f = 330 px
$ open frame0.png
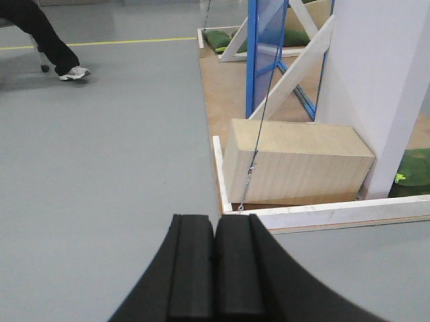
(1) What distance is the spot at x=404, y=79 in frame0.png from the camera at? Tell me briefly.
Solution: 40.1in.
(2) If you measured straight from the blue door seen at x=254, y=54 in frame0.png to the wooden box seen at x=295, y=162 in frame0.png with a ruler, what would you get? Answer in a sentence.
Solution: I get 28.2in.
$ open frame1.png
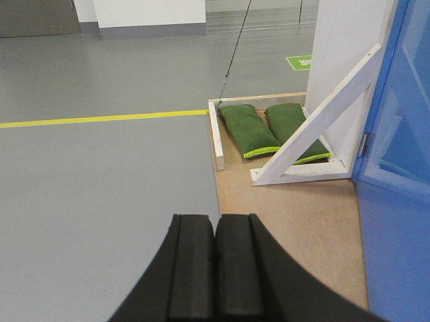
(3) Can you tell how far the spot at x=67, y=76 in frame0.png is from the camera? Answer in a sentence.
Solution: It's roughly 94.9in from the lens.
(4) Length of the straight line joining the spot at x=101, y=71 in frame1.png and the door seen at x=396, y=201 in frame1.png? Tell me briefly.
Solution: Straight line: 89.6in.
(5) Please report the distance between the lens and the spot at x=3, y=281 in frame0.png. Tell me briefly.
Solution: Close to 44.9in.
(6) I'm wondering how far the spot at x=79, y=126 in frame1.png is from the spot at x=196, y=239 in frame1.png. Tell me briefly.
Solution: 77.4in or so.
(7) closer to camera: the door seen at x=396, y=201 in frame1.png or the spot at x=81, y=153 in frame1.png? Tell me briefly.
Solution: The door seen at x=396, y=201 in frame1.png.
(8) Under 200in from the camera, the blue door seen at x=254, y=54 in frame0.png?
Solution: Yes.
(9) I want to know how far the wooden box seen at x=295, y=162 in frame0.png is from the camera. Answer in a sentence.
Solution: That's 46.6in.
